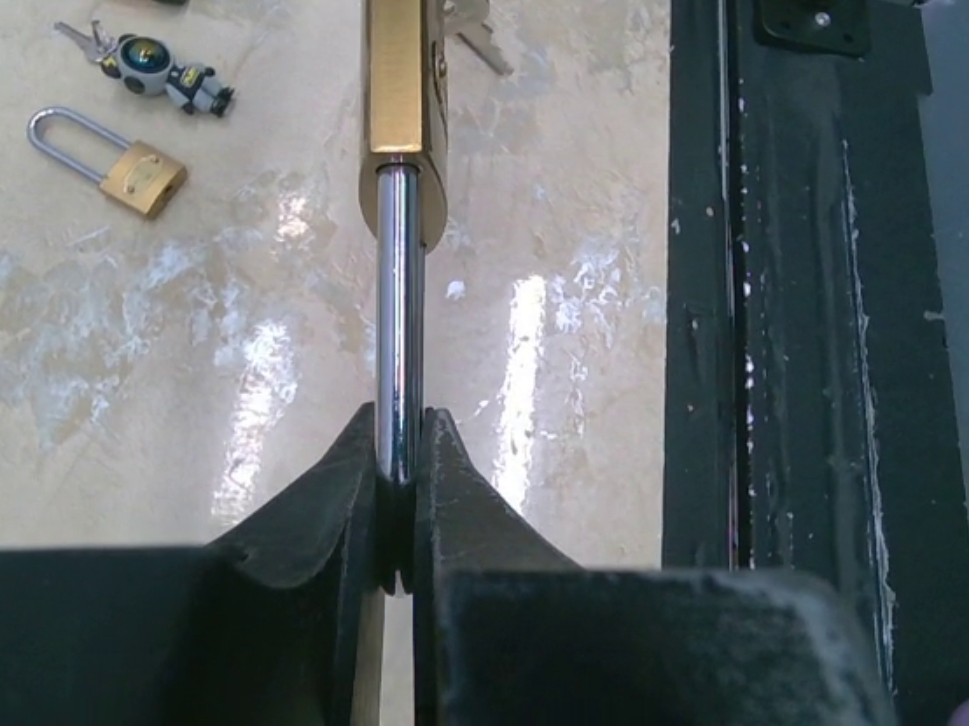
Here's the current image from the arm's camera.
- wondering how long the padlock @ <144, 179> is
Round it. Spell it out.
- Three inches.
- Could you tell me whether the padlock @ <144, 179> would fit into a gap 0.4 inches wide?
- No.
